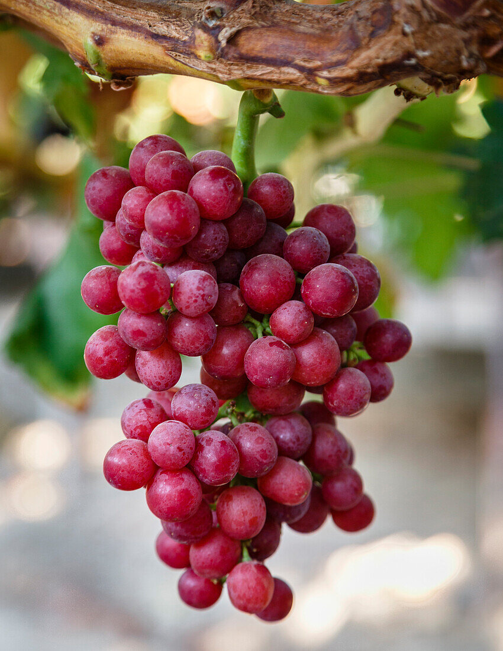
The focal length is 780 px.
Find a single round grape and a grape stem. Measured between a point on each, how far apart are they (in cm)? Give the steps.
Single round grape: at (267, 282), depth: about 28.1 cm
Grape stem: at (250, 130), depth: about 30.0 cm
Gap across the image: about 6.0 cm
Depth gap = 30.0 - 28.1 = 1.9 cm
Distance = sqrt(gap across the image^2 + depth gap^2) = sqrt(6.0^2 + 1.9^2) = 6.3 cm
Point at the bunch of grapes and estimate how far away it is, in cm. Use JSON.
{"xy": [248, 363], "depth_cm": 28.2}
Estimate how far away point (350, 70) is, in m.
0.25
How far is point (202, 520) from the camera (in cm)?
29.5
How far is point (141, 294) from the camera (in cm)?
26.4
